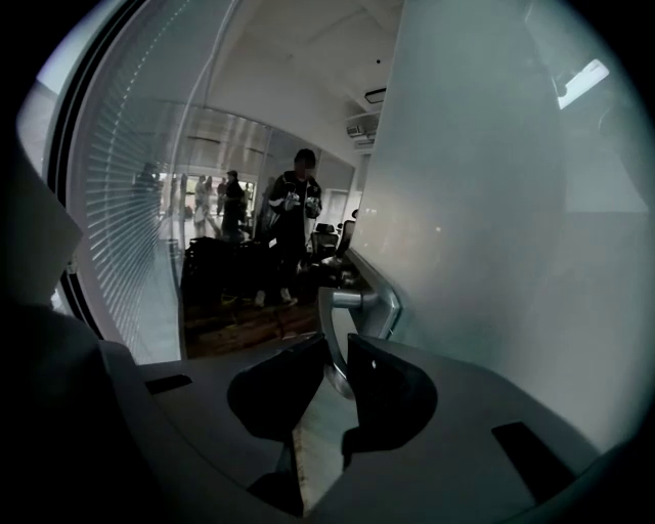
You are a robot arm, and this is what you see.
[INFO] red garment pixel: no red garment in this image
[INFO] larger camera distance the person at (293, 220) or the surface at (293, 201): person at (293, 220)
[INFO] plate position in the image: plate not found
